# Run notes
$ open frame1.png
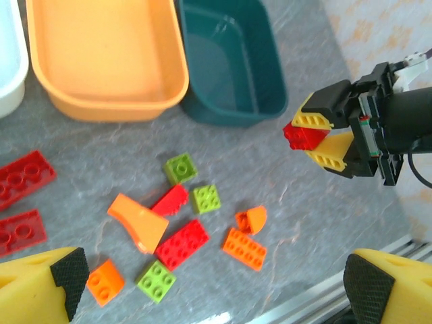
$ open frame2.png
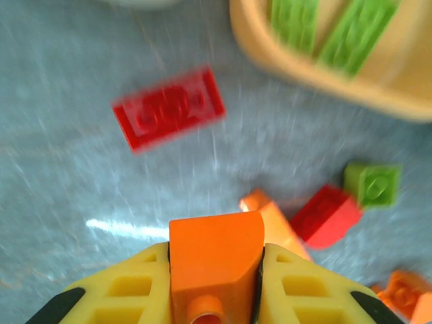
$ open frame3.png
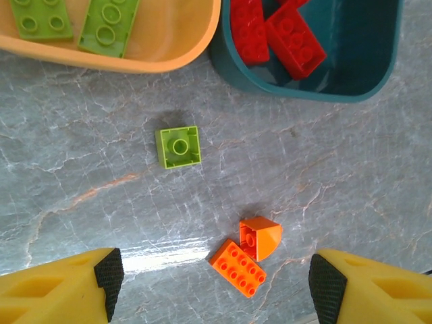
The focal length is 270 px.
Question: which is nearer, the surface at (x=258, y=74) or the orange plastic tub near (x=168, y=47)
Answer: the orange plastic tub near (x=168, y=47)

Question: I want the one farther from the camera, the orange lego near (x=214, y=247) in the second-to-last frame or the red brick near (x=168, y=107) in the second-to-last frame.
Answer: the red brick

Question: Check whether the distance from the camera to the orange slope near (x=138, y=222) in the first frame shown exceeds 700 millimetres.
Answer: no

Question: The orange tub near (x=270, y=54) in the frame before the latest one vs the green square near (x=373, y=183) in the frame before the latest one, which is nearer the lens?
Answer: the orange tub

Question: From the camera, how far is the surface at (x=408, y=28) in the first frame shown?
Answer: 579 millimetres

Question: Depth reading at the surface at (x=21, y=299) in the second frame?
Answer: 195 millimetres

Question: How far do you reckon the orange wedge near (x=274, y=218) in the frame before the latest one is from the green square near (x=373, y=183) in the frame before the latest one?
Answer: 87 millimetres

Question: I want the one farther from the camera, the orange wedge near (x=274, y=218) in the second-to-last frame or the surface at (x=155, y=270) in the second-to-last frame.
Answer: the orange wedge near (x=274, y=218) in the second-to-last frame

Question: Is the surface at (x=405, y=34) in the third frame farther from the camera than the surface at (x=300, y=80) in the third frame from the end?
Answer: no

